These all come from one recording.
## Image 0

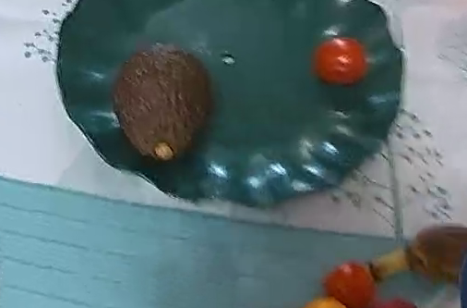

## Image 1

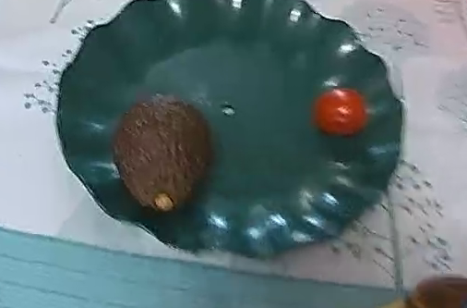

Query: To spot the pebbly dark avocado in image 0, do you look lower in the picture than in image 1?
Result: No.
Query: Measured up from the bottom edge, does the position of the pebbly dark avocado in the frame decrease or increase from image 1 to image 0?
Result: Increase.
